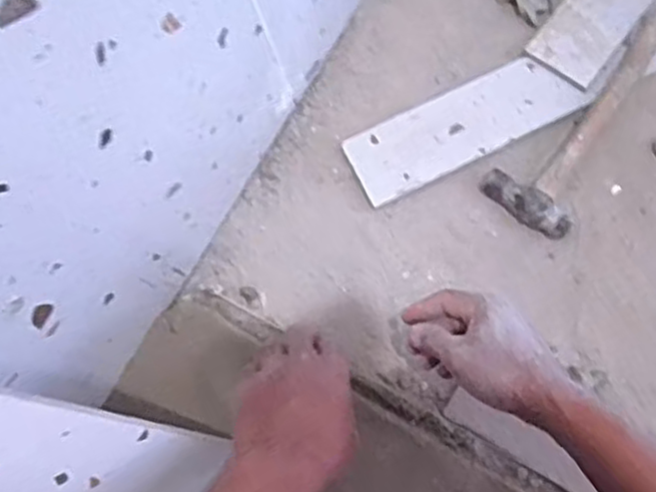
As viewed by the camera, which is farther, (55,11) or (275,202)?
(275,202)

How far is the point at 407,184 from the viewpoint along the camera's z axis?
27.74 inches

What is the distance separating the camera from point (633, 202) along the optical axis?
26.72 inches

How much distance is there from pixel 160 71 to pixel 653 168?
481mm

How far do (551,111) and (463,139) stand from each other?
95 mm

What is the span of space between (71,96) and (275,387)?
22.4cm

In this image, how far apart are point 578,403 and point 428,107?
358 mm

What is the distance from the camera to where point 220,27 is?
1.733ft

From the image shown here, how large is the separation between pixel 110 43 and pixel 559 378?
14.25 inches

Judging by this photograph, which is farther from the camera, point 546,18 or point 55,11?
point 546,18

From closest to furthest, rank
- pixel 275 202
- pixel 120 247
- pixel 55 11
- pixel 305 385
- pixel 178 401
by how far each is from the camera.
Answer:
pixel 55 11 → pixel 305 385 → pixel 120 247 → pixel 178 401 → pixel 275 202

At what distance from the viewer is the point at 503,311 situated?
1.747 ft

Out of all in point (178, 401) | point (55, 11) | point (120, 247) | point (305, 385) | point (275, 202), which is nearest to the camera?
point (55, 11)

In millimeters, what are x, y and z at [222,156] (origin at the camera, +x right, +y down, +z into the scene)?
(-89, -78, 631)

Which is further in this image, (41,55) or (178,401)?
(178,401)

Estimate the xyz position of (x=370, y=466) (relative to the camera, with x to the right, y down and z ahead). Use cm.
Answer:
(3.7, 18.3, 61.1)

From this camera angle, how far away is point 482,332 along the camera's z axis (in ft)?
1.695

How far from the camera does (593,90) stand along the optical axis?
69.9 centimetres

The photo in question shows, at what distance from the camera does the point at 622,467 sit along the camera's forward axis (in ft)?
1.498

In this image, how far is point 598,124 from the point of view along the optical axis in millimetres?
676

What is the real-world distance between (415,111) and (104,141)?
0.348m

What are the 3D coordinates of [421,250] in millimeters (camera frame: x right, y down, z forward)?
(92, 3, 695)

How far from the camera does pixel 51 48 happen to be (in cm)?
38.8
